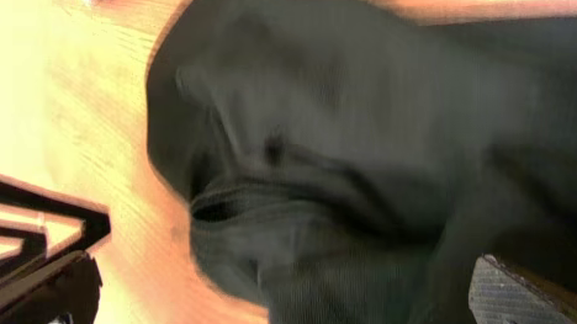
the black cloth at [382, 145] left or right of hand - right
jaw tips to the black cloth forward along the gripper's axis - 7.9 centimetres
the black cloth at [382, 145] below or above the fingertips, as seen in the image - above
